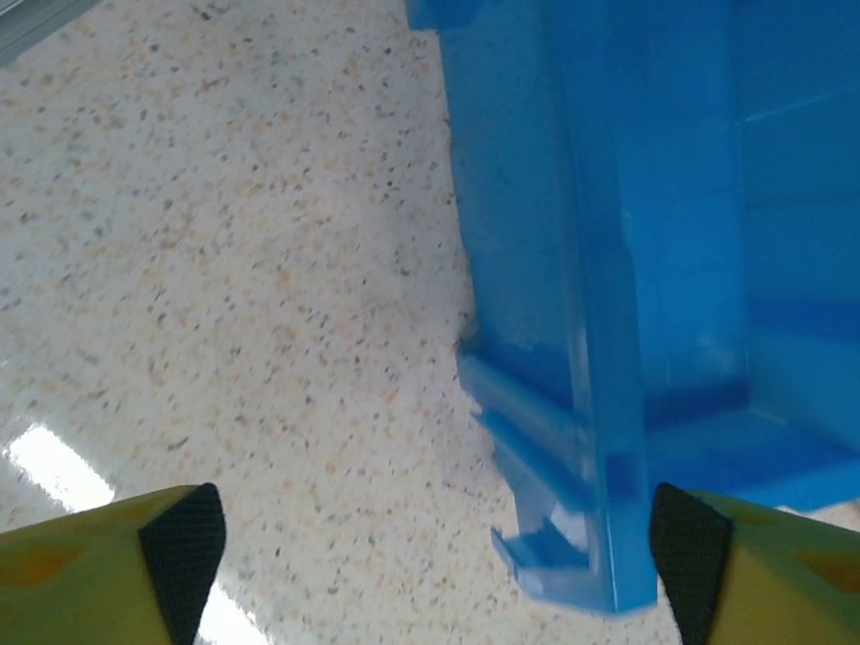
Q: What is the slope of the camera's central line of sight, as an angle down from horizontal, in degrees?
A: approximately 75°
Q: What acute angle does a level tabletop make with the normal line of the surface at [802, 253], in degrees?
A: approximately 3°
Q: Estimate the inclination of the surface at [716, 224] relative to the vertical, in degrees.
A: approximately 86°
